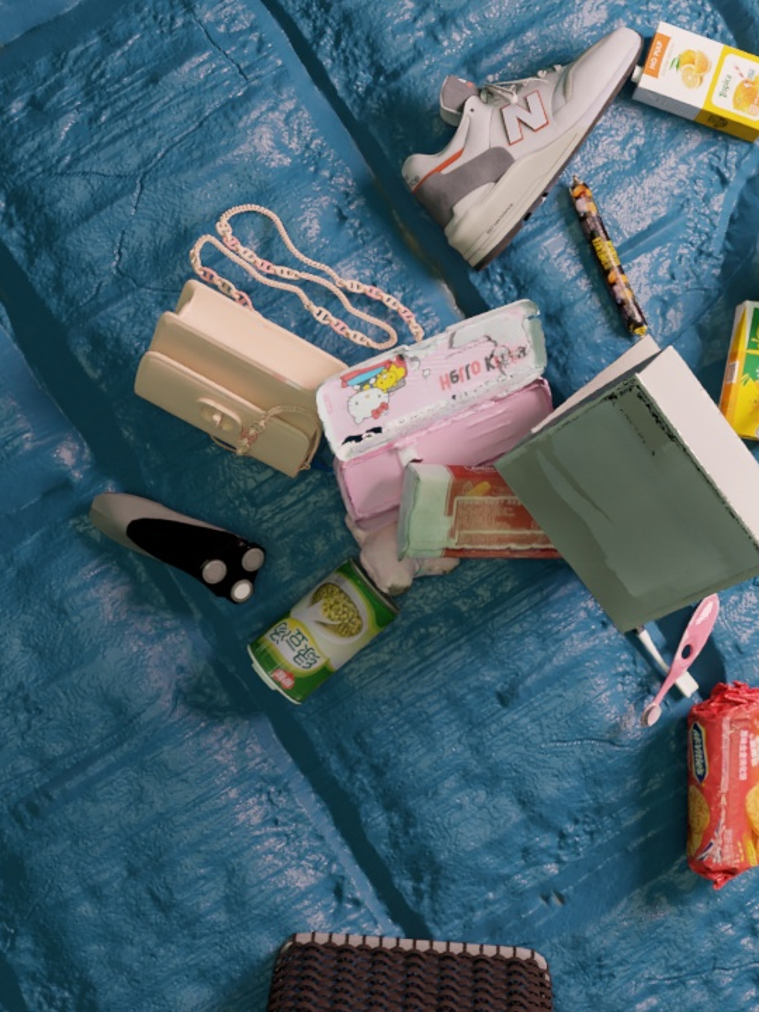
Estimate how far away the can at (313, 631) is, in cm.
110.5
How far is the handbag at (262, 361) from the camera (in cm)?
110.3
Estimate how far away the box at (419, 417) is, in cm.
106.9
